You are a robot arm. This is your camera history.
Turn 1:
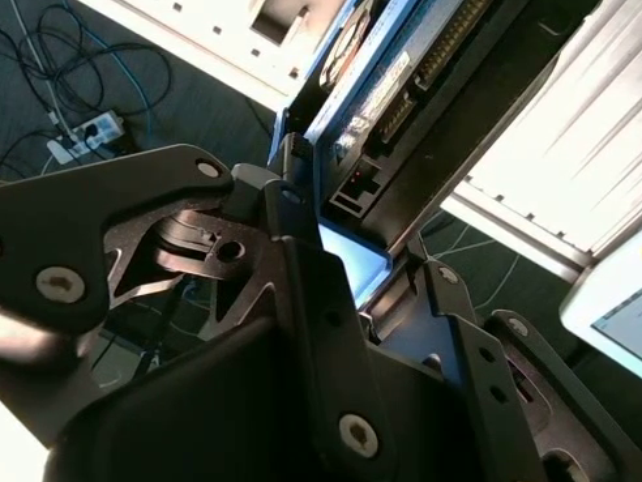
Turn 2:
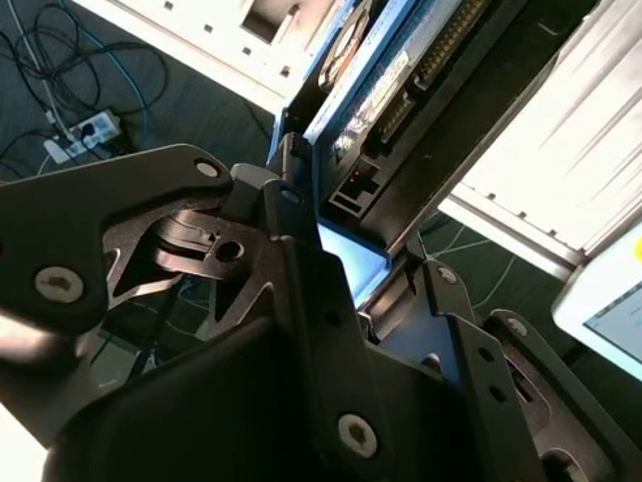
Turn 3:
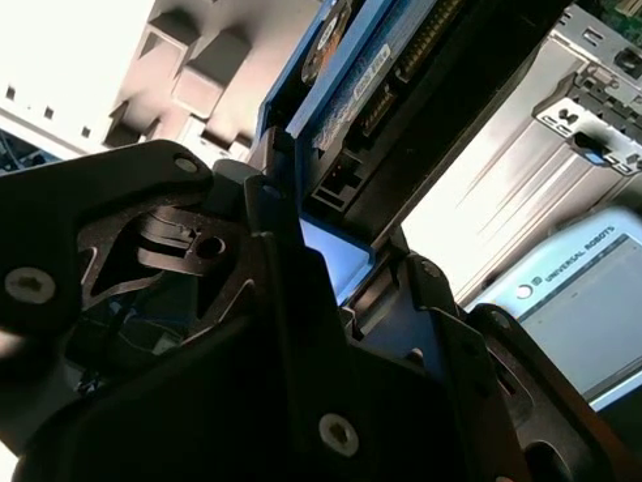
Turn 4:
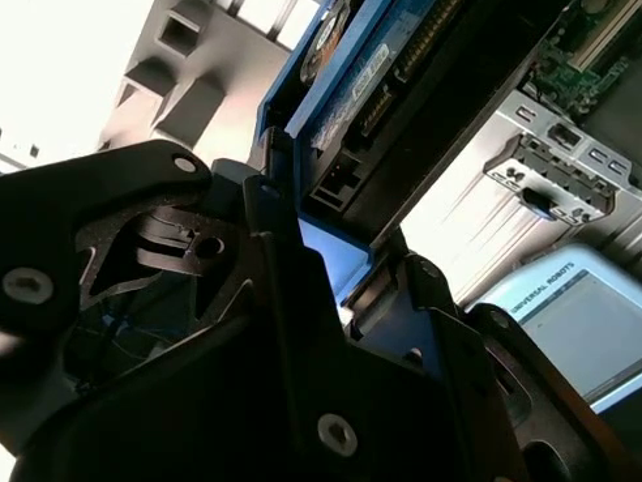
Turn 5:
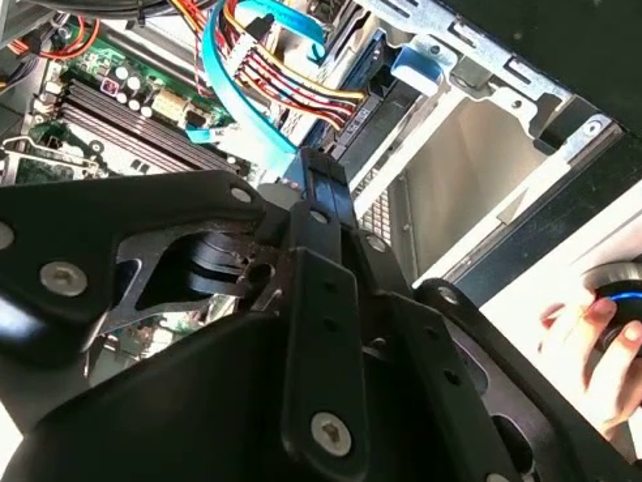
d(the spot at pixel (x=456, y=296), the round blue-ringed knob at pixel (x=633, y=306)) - 36.0 centimeters.
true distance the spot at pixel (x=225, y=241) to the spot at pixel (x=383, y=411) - 4.8 centimeters.
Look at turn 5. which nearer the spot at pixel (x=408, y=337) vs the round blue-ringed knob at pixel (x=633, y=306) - The spot at pixel (x=408, y=337).
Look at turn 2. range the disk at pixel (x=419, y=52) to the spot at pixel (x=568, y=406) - 8.5 centimeters.
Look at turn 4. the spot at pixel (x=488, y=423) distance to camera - 8.6 centimeters.
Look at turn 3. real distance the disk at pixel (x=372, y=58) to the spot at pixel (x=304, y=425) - 10.0 centimeters.
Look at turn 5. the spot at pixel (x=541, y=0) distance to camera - 14.9 centimeters.
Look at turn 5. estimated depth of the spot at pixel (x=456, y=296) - 12.8 centimeters.
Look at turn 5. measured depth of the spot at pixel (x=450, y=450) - 7.3 centimeters.
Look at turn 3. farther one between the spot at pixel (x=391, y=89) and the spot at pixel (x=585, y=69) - The spot at pixel (x=585, y=69).
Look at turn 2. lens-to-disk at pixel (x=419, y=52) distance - 12.1 centimeters.
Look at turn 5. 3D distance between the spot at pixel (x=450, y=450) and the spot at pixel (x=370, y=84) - 14.1 centimeters.
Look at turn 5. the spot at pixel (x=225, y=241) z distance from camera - 11.0 centimeters.
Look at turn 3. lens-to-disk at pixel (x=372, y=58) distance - 13.5 centimeters.
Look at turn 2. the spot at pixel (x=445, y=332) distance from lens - 11.0 centimeters.
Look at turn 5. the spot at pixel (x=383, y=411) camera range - 8.3 centimeters.
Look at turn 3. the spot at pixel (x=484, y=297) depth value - 55.8 centimeters.
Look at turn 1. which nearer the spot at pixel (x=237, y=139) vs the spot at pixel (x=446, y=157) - The spot at pixel (x=446, y=157).
